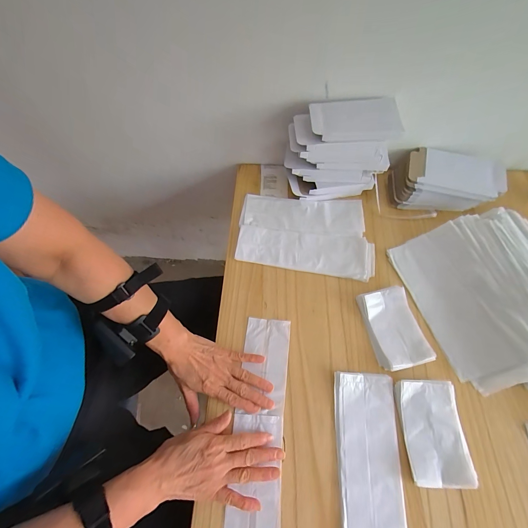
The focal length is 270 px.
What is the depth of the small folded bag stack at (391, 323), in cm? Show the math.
Edges: (382, 288), (409, 367)
Physical size ≈ 14.0 cm
Size in the image = sqrt((409 - 382)^2 + (367 - 288)^2) = 83 px
Depth = focal length * physical size / size in the image = 270 * 14.0 / 83 = 45.5 cm
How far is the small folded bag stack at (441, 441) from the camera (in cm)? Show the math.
Edges: (422, 379), (447, 488)
Physical size ≈ 16.0 cm
Size in the image = sqrt((447 - 422)^2 + (488 - 379)^2) = 112 px
Depth = focal length * physical size / size in the image = 270 * 16.0 / 112 = 38.6 cm
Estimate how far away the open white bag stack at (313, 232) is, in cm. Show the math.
Edges: (239, 225), (374, 245)
Physical size ≈ 27.8 cm
Size in the image = sqrt((374 - 239)^2 + (245 - 225)^2) = 136 px
Depth = focal length * physical size / size in the image = 270 * 27.8 / 136 = 55.2 cm
